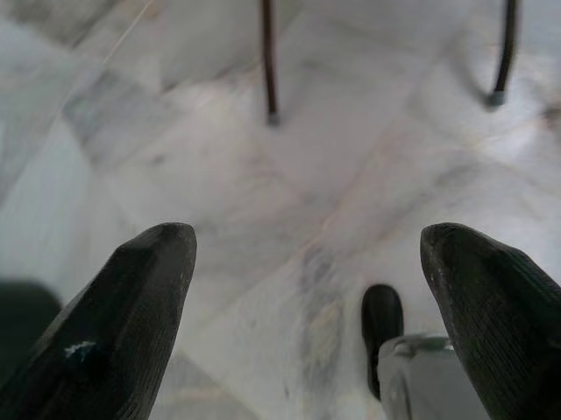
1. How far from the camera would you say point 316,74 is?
Roughly 78.2 centimetres.
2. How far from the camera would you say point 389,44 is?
Roughly 77.9 centimetres.
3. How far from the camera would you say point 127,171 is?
Roughly 80.7 centimetres.
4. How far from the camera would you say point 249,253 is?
Roughly 69.0 centimetres.
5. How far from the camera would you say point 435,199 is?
Roughly 63.9 centimetres.
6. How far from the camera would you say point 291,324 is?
Roughly 65.3 centimetres.
